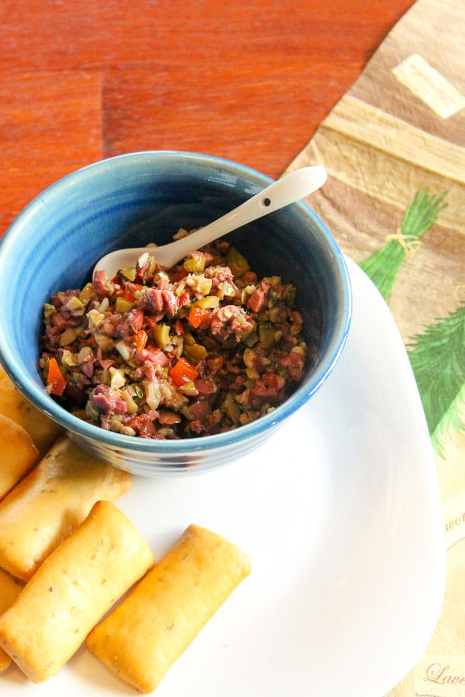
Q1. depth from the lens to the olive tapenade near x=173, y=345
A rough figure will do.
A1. 0.42 m

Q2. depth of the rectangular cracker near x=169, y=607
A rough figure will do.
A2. 0.40 m

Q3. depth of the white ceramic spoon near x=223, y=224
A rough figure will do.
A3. 0.43 m

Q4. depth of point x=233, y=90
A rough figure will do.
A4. 0.58 m

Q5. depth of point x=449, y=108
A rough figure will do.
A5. 0.59 m

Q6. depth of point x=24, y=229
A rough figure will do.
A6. 0.41 m

